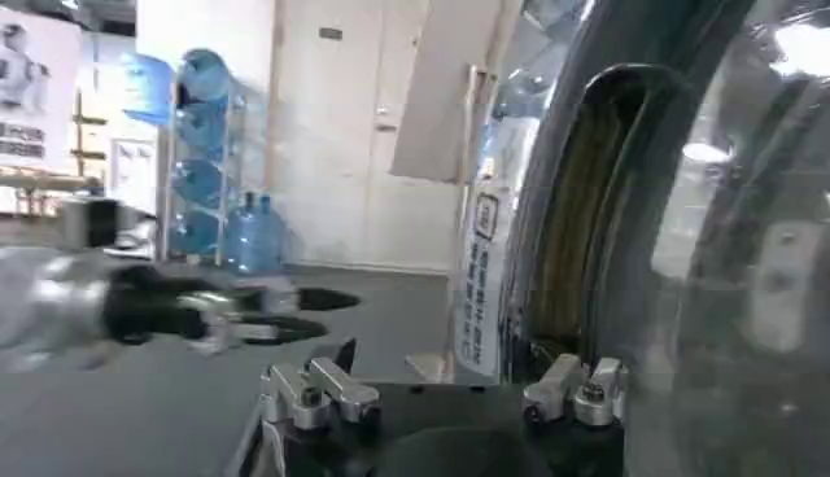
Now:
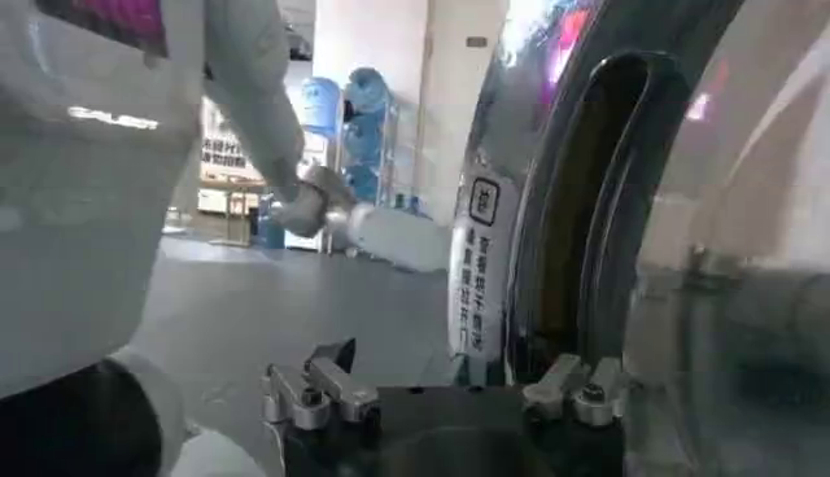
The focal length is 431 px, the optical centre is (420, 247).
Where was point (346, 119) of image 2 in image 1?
[181, 106]
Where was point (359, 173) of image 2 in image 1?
[199, 168]
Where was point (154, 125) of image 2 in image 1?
out of view
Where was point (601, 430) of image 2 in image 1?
on the gripper
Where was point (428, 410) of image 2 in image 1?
on the gripper
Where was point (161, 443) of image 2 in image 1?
out of view
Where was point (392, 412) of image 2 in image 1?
on the gripper
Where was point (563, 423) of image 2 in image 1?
on the gripper
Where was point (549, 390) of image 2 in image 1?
on the gripper
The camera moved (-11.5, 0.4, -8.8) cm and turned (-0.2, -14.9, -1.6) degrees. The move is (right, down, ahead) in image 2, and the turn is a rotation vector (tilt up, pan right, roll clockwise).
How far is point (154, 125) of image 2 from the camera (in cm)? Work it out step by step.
Match in image 1: out of view, so can't triangulate
Estimated depth ≈ 24.1 cm
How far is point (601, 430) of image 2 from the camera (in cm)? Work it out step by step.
Match in image 1: it moves with the camera, so can't triangulate
Estimated depth ≈ 13.7 cm
